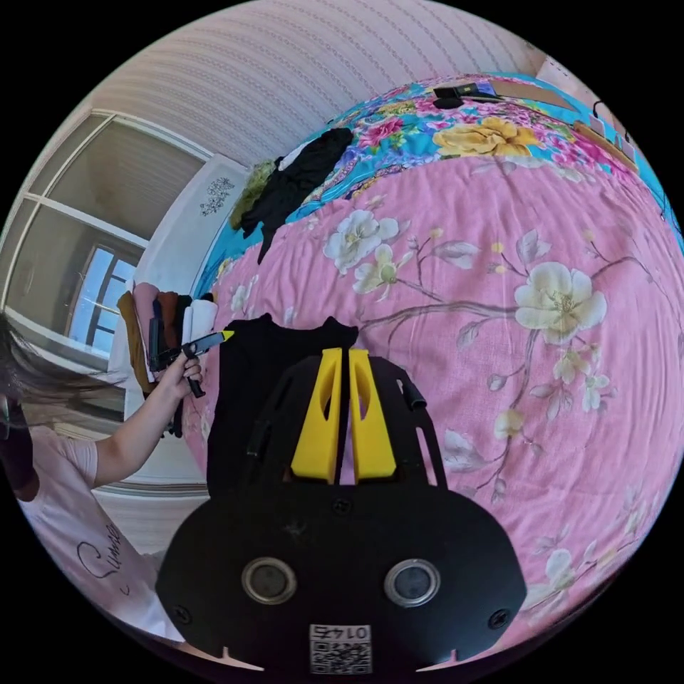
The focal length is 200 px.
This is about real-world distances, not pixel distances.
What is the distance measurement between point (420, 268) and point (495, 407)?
0.489ft

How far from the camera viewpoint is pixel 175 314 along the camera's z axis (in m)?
0.489

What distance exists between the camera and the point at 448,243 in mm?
175

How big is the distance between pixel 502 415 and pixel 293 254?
392 mm

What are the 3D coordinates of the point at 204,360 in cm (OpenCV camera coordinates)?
(-43.9, 3.7, 55.2)

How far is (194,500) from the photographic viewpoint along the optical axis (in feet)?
3.549

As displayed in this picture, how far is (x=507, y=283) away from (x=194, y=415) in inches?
31.66

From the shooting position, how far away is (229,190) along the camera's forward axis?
104.0 centimetres

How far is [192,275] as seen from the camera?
1021mm

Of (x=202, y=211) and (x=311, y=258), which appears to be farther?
(x=202, y=211)

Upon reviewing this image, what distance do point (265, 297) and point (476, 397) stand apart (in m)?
0.387

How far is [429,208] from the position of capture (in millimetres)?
199

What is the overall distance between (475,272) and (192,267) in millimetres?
1454

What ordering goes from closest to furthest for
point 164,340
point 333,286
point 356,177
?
point 333,286 < point 356,177 < point 164,340

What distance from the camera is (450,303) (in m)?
0.163

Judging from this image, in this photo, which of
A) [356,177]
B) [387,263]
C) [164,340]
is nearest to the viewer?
[387,263]

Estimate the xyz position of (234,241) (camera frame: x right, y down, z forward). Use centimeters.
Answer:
(-52.7, -52.7, 81.4)

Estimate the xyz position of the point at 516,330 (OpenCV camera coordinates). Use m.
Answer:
(0.144, -0.015, 0.126)

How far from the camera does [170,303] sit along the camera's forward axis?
0.468 meters

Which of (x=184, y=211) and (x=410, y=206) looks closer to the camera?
(x=410, y=206)

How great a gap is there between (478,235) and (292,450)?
23.9 centimetres

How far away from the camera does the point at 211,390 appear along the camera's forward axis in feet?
1.568

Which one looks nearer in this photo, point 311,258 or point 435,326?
point 435,326
